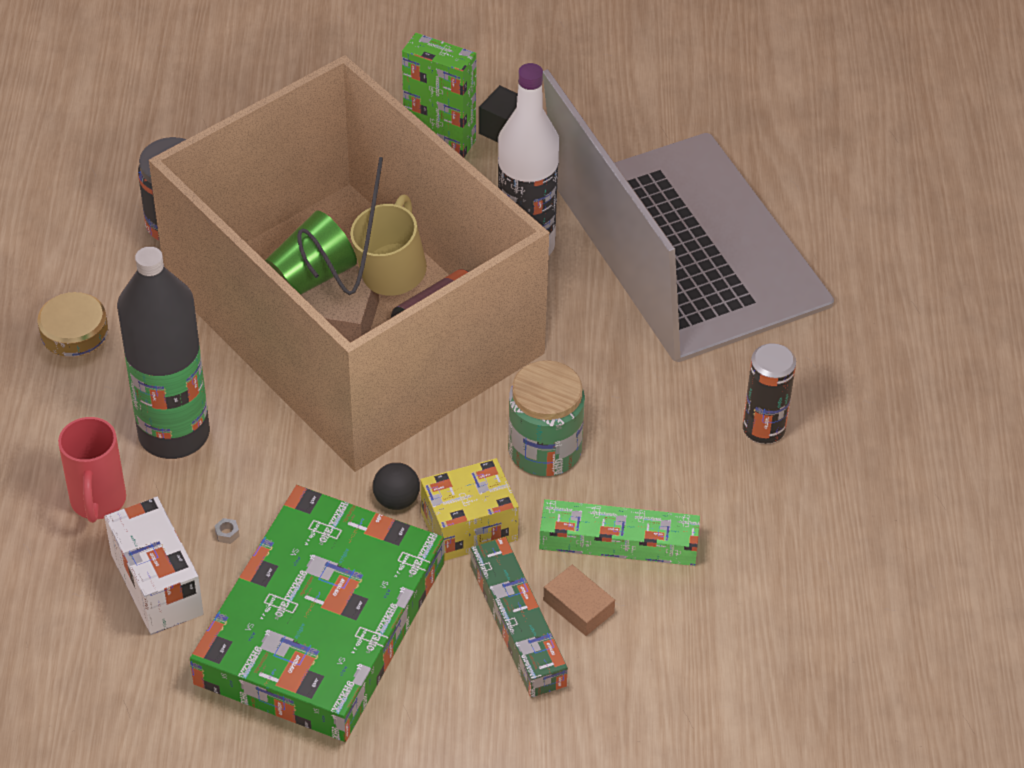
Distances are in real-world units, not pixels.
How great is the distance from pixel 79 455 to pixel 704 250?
853mm

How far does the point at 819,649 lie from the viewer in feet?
9.21

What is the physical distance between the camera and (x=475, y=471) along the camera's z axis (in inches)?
113.39

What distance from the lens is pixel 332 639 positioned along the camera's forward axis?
107.87 inches

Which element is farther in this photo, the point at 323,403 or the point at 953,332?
the point at 953,332

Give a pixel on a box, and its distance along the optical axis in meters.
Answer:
(469,507), 2.846 meters

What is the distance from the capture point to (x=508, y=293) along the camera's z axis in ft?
9.66

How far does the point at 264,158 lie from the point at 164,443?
41.0cm

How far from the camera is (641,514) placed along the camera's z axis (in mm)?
2879

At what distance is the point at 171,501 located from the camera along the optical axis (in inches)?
115.32

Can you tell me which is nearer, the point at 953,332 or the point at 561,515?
the point at 561,515

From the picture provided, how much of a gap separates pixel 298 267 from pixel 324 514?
0.34 m

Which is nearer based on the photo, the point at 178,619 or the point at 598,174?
the point at 178,619

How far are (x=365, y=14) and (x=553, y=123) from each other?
470 millimetres

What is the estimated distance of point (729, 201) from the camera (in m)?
3.25

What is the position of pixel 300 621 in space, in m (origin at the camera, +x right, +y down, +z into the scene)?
(-0.237, 0.266, 2.755)

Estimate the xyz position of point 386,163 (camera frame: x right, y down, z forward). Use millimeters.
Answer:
(-161, -283, 3152)

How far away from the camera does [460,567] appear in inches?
113.11
